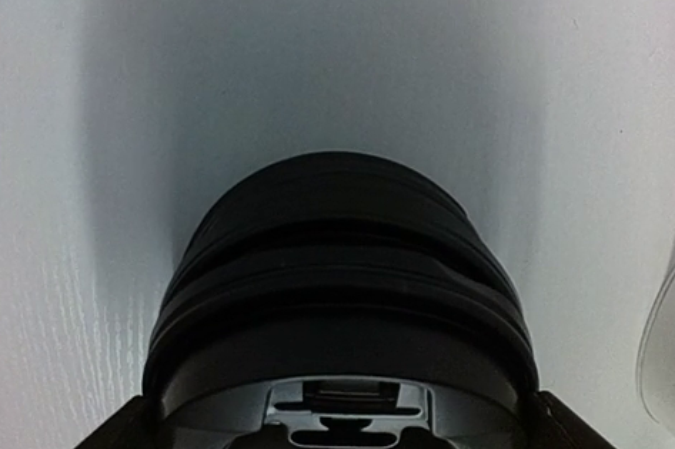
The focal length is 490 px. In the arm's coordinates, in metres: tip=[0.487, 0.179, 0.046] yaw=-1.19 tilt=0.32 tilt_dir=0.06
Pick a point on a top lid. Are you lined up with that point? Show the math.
Top lid: pixel (341, 404)
Spot straight below the gripper: (342, 426)
Error right in the picture ≈ -0.001 m
Error up in the picture ≈ 0.018 m
Picture right, in the arm's axes = (cos(yaw), sin(yaw)) = (cos(-1.19), sin(-1.19)) = (0.372, -0.928)
Picture up, in the arm's axes = (-sin(yaw), cos(yaw)) = (0.928, 0.372)
Move = error right · picture right + error up · picture up = -0.001 · (0.372, -0.928) + 0.018 · (0.928, 0.372) = (0.016, 0.008) m
Goal = tip + move = (0.487, 0.179) + (0.016, 0.008) = (0.503, 0.187) m
Distance to move = √(0.016² + 0.008²) = 0.018 m
Lined up (within 0.02 m)? 0.018 < 0.02, so yes
